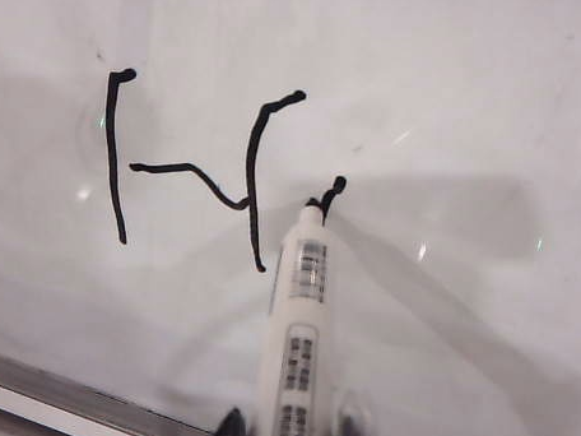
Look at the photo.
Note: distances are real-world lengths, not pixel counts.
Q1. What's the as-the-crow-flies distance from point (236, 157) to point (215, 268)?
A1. 1.8 inches

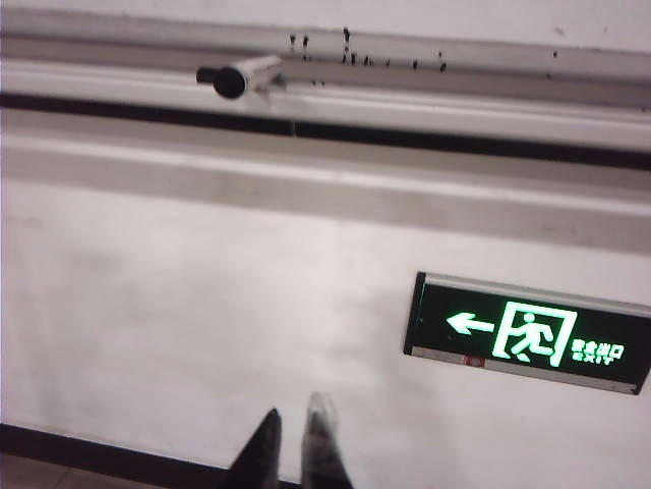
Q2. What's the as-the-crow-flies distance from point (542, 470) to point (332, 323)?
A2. 11.3 inches

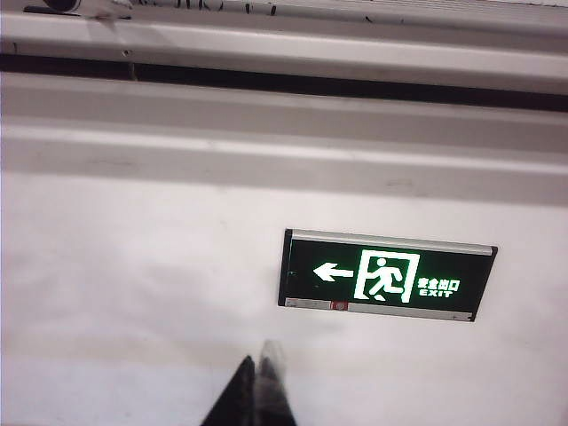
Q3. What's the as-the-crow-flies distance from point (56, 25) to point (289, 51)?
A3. 5.3 inches

